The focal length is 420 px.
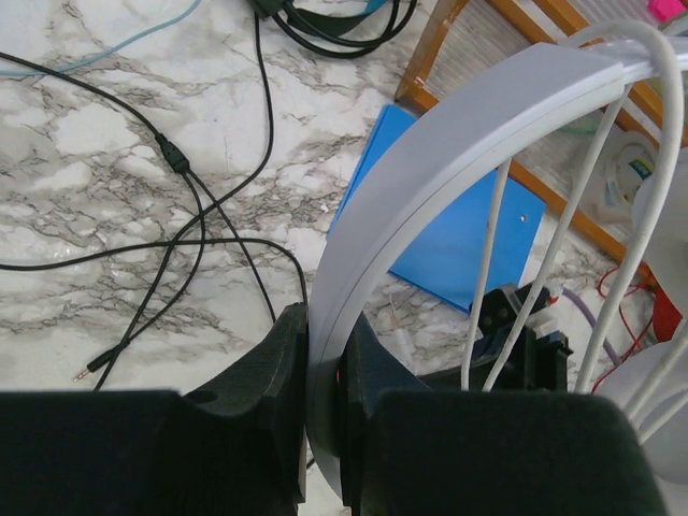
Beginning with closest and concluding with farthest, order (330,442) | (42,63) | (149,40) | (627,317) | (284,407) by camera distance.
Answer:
(284,407)
(330,442)
(42,63)
(149,40)
(627,317)

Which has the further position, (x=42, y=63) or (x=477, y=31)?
(x=477, y=31)

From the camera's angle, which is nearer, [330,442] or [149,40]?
[330,442]

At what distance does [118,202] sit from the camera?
0.339 meters

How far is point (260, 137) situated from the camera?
38.7cm

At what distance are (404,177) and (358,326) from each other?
0.049m

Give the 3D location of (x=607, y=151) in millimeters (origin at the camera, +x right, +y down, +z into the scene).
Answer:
(316, -136, 507)

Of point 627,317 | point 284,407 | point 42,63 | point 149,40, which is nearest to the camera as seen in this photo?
point 284,407

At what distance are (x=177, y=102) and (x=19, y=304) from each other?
0.661 ft

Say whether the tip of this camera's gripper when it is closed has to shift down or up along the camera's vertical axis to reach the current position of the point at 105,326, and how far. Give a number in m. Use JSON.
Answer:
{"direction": "down", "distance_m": 0.031}

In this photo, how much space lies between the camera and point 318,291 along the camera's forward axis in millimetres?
108

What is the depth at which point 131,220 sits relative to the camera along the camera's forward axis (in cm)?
34.3

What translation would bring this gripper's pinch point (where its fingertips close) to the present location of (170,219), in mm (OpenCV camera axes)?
(-143, -56, 206)

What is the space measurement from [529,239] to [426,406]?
50.3 cm

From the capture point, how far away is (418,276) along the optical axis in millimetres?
441

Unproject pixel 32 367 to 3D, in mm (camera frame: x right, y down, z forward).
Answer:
(-237, 78, 314)

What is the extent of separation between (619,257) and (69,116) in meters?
0.636

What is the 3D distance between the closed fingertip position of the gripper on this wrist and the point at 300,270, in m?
0.252

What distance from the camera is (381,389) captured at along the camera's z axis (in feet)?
0.253

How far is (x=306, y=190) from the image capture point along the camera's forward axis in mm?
404

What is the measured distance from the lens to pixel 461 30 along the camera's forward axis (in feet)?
1.579

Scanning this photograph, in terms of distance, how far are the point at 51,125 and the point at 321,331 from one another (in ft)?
1.109

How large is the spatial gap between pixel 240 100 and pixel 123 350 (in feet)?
0.781

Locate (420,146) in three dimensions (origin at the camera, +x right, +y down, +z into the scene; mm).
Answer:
(15, -24, 88)

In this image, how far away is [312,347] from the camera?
0.104 metres

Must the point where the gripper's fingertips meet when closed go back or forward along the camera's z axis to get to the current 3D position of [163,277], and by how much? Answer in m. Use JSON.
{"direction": "forward", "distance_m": 0.203}

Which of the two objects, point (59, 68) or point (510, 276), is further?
point (510, 276)
